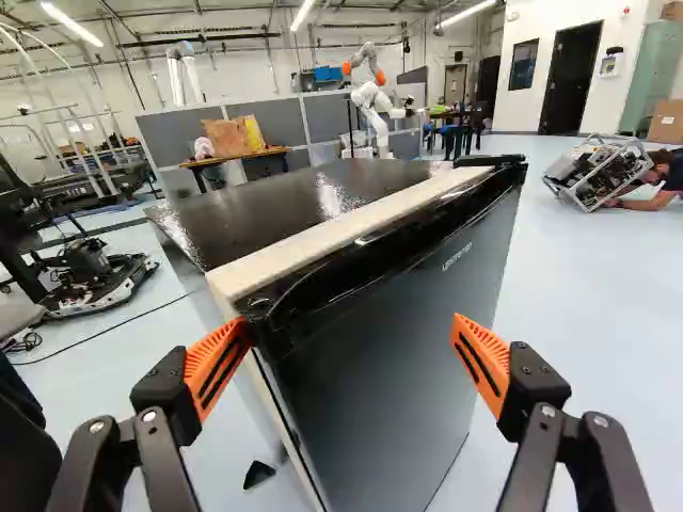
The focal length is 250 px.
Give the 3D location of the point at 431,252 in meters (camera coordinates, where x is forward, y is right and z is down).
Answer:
(0.248, 0.077, -0.015)

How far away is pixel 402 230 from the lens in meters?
0.227

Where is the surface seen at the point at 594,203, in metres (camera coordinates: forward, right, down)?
(2.057, 1.999, -0.536)

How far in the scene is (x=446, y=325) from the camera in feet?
1.114

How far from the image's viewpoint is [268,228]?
253mm

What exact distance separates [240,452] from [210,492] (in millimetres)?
114

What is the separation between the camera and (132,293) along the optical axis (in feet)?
5.590

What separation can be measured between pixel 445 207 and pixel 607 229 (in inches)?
93.83

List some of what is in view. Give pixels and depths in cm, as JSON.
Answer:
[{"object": "door", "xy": [390, 364], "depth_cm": 25.5}]

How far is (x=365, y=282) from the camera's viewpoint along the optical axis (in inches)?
7.60

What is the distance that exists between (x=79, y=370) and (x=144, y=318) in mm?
369

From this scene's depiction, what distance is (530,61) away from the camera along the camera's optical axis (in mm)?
5622

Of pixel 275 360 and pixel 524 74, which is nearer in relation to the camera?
pixel 275 360

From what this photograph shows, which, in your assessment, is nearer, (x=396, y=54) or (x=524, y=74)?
(x=524, y=74)

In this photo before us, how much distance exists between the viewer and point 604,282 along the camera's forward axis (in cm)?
133.6

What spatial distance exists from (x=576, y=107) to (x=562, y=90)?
1.614 feet

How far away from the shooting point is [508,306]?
1230 millimetres

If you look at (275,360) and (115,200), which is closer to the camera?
(275,360)
